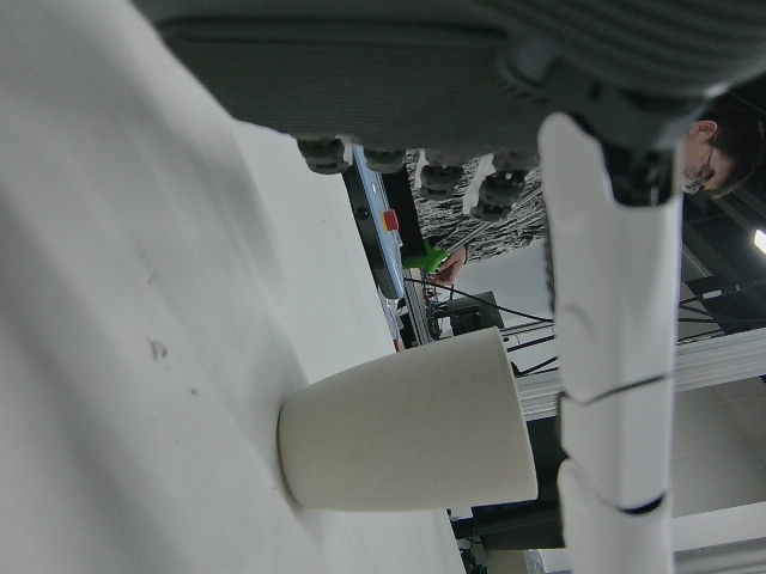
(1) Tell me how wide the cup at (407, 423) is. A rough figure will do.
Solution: roughly 0.06 m
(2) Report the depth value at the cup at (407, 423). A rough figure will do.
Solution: roughly 0.22 m
